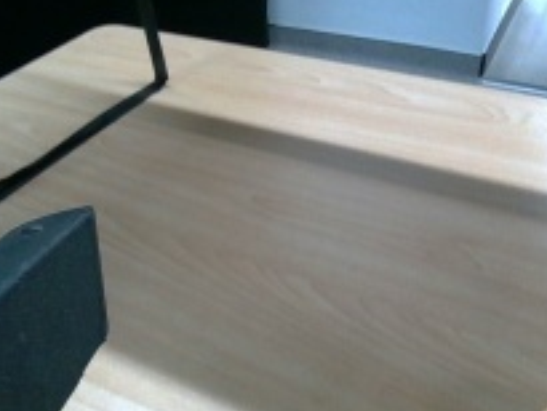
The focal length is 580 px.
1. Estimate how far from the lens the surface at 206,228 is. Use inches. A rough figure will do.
About 15 inches from the camera.
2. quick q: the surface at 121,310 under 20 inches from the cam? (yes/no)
Yes.
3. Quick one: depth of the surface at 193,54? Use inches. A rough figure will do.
I'd say 24 inches.
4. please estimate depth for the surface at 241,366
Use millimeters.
Somewhere near 288 millimeters.
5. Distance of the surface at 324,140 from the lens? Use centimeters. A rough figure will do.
The camera is 45 centimeters from the surface at 324,140.
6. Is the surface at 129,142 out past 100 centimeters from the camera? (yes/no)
No.
